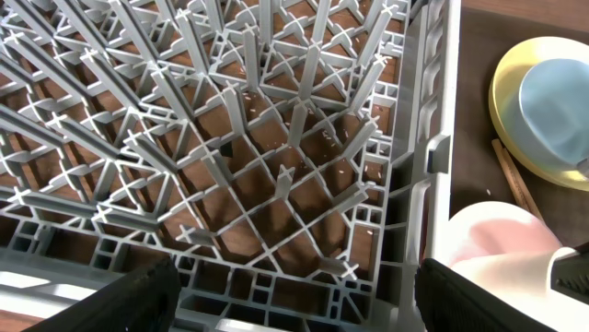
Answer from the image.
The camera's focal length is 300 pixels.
Query: To put the grey dish rack at (83, 225) dead centre, is aiming the camera a bit more to the left the correct fix?
a. yes b. no
Result: a
Query: If you ran np.flipud on the photo, which side would the yellow plate at (543, 49) appear on, right or left?
a. left b. right
Result: b
